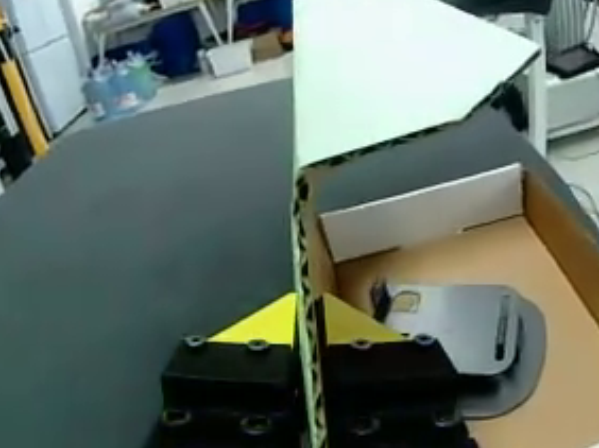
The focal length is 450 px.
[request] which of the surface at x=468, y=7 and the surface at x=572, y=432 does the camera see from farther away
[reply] The surface at x=468, y=7
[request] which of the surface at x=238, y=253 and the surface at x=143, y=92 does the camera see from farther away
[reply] The surface at x=143, y=92
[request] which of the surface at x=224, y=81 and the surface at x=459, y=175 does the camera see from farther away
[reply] The surface at x=224, y=81
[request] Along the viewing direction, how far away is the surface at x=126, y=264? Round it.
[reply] 14 in
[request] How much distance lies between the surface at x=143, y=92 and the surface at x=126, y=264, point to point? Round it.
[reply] 148 in
